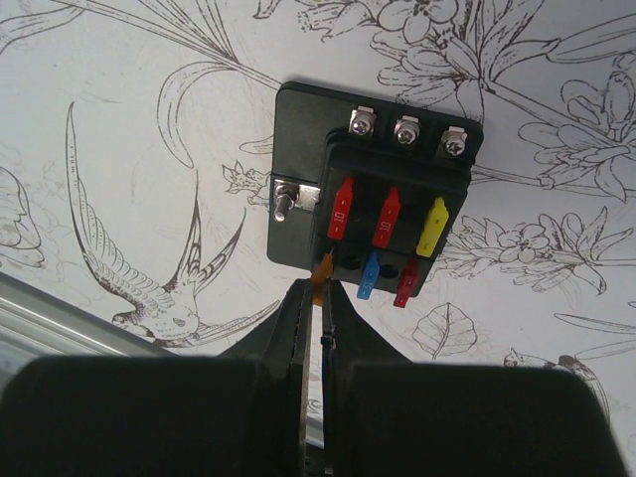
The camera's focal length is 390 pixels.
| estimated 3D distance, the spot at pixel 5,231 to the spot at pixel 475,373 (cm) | 26.3 |
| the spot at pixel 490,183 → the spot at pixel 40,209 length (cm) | 21.4 |
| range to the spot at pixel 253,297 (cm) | 21.6 |
